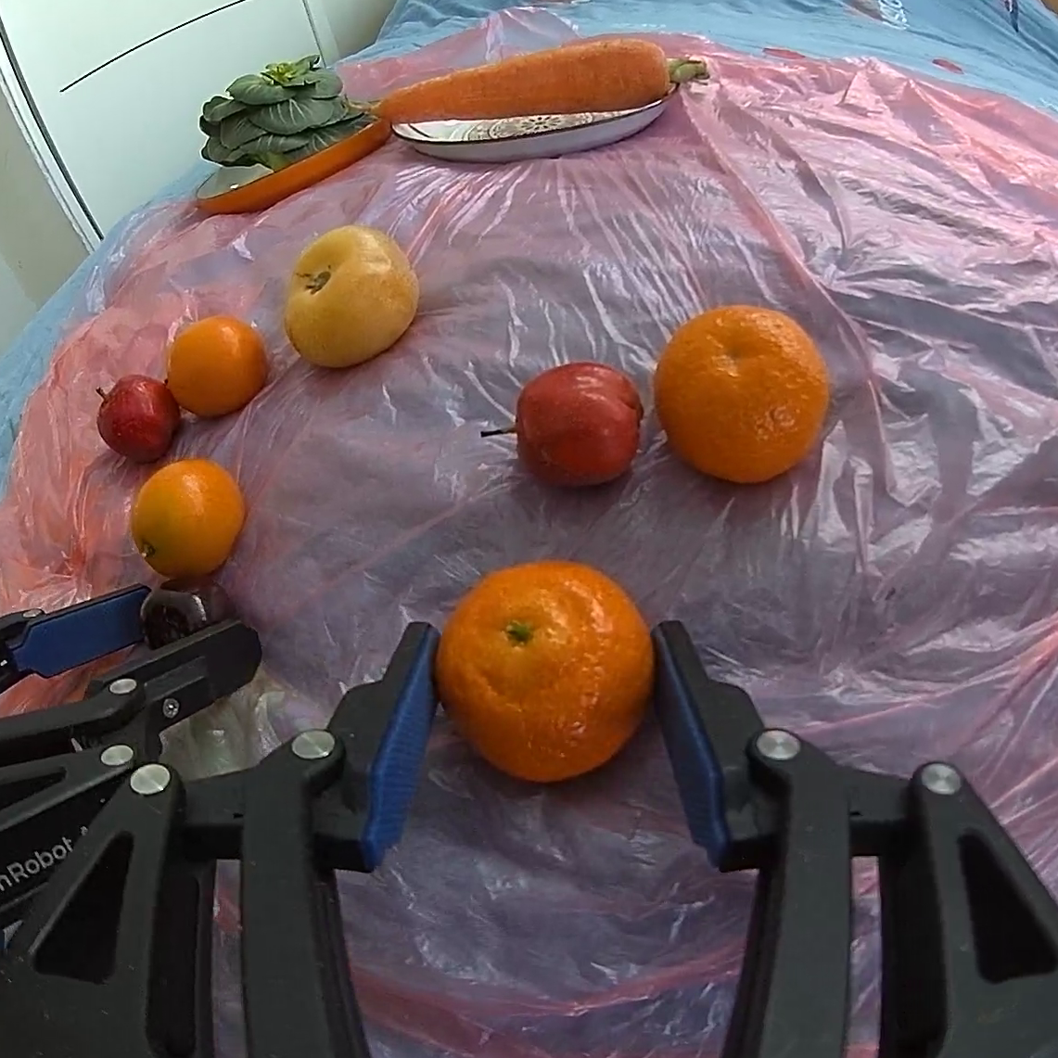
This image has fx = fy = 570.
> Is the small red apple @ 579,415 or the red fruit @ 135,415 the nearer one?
That would be the small red apple.
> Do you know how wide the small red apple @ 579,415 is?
Approximately 0.032 metres.
